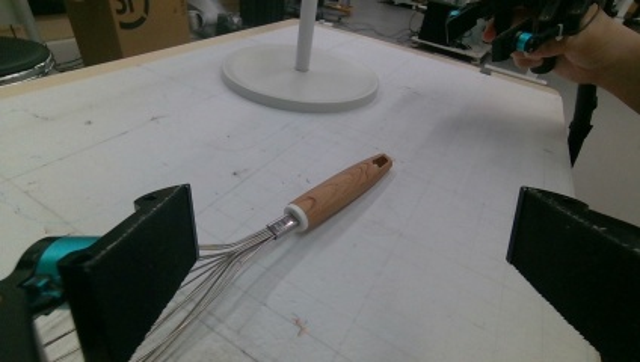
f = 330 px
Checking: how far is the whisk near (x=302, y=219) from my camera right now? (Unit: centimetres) 21.2 cm.
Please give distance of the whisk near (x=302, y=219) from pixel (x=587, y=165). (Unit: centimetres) 198.4 cm.
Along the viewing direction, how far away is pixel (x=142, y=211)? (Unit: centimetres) 7.3 cm.
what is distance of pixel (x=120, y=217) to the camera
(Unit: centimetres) 21.5 cm.
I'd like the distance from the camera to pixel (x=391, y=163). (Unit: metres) 0.301 m.
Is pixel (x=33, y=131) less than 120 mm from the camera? No.
